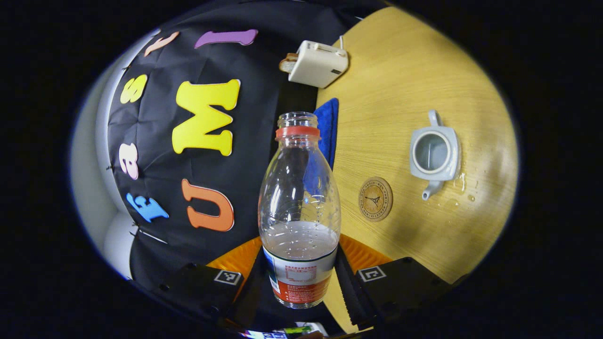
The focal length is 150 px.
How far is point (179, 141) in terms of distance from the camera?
1.514ft

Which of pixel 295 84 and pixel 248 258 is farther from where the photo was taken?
pixel 295 84

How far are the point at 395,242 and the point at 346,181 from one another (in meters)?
0.213

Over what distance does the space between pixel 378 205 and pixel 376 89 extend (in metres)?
0.286

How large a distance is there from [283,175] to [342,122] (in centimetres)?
37.1

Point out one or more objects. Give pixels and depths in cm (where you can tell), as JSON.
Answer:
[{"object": "teapot", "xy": [433, 155]}, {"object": "round coaster", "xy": [375, 198], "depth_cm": 26.5}, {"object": "white toaster", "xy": [316, 63], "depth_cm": 32.0}, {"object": "water bottle", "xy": [299, 207]}, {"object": "blue towel", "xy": [328, 127], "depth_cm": 44.5}]

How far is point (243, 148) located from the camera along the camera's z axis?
1.738 ft

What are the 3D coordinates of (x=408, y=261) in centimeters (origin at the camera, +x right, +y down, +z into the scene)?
(6.9, 6.4, 6.1)

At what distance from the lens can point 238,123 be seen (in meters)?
0.499

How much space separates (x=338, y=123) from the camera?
0.412 meters

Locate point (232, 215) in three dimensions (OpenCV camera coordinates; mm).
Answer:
(-300, 218, 599)

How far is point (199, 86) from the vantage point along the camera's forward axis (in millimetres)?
411

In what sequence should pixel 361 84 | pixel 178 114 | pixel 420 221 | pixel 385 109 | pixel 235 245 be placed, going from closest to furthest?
pixel 420 221, pixel 385 109, pixel 361 84, pixel 178 114, pixel 235 245

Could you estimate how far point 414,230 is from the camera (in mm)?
165

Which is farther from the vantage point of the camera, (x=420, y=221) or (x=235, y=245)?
(x=235, y=245)

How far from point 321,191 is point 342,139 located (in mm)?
341

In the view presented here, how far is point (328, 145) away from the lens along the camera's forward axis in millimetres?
440

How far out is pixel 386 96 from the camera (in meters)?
0.234
